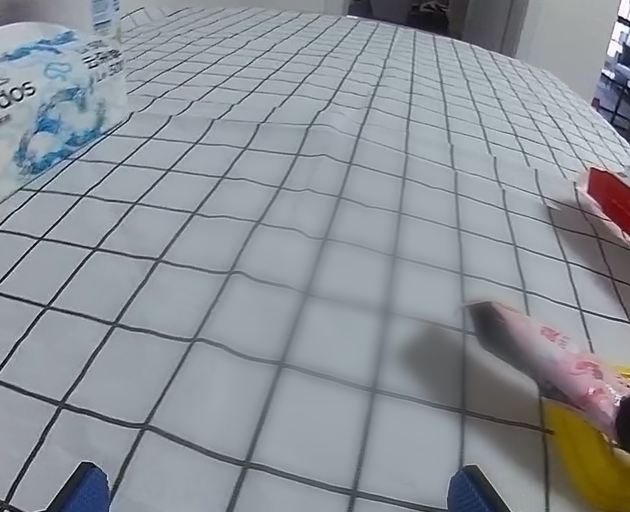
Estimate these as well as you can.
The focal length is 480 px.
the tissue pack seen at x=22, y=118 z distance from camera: 10.3 inches.
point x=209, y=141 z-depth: 13.9 inches.
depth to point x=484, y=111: 20.4 inches.
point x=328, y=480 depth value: 6.0 inches.
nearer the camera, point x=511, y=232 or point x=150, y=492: Point x=150, y=492.
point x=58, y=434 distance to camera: 5.9 inches.
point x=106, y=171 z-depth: 12.1 inches.
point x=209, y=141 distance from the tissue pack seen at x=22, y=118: 5.6 inches.
